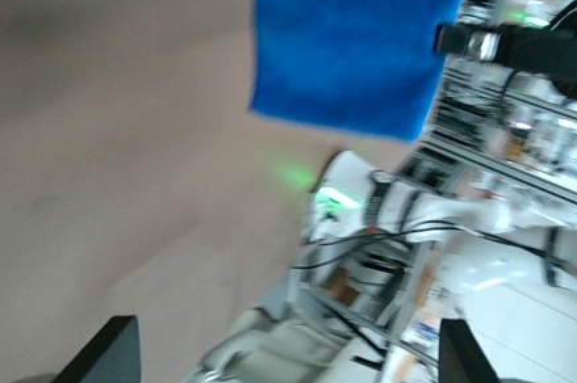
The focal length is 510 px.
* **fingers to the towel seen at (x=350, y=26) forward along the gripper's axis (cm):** 24
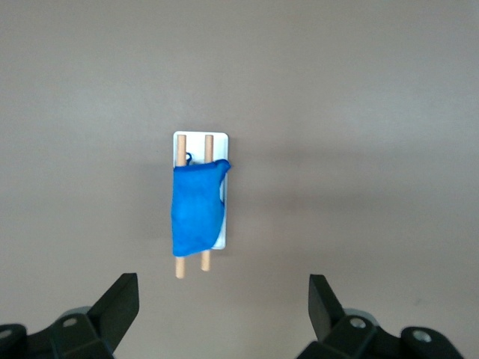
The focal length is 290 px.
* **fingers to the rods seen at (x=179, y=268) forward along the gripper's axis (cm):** 32
